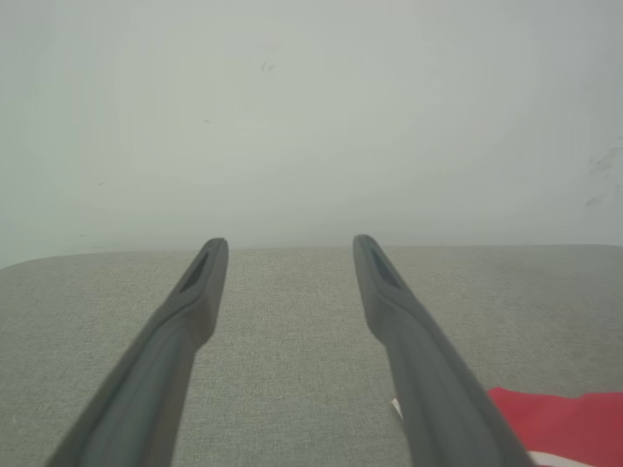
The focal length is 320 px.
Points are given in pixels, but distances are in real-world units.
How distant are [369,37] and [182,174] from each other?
16.21 inches

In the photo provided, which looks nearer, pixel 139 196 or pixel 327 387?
pixel 327 387

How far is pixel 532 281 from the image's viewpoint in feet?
1.399

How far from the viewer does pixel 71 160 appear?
0.563 m

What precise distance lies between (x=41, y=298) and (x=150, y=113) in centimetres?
34.1

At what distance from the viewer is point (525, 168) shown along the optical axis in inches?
26.08

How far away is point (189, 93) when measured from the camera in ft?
1.740

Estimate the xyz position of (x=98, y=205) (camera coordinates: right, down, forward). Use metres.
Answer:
(-0.417, -0.056, 0.607)

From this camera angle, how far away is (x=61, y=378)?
0.869ft

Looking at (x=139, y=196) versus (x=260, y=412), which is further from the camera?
(x=139, y=196)

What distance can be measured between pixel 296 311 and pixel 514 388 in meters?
0.212

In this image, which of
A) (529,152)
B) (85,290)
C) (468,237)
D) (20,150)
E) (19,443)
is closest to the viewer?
(19,443)

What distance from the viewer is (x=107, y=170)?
1.895 feet

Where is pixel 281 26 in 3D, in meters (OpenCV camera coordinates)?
(-0.048, -0.338, 0.502)

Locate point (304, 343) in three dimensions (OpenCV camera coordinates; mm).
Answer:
(-7, 106, 311)

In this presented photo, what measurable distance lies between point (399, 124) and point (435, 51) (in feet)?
0.438

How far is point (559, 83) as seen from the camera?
1.932 ft

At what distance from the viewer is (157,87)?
20.54 inches

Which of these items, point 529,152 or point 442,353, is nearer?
point 442,353

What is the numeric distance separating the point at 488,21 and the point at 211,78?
48.8 centimetres

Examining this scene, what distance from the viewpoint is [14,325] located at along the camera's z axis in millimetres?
319

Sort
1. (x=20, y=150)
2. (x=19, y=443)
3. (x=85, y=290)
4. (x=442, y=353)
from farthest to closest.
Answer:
(x=20, y=150), (x=85, y=290), (x=19, y=443), (x=442, y=353)

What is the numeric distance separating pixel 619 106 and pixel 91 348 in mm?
969
